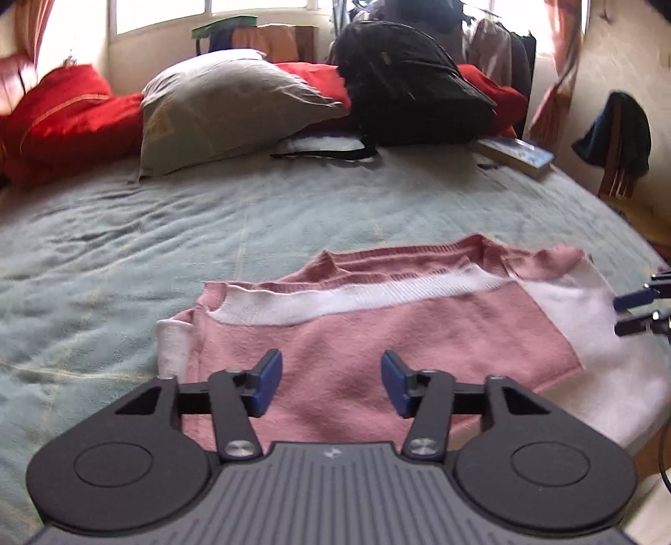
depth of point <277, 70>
63.1 centimeters
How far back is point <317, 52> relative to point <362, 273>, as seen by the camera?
121.7 centimeters
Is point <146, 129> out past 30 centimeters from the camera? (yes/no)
yes
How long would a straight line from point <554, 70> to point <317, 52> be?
157.6 centimeters
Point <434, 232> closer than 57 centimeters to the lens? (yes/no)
yes
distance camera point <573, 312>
24.9 centimeters
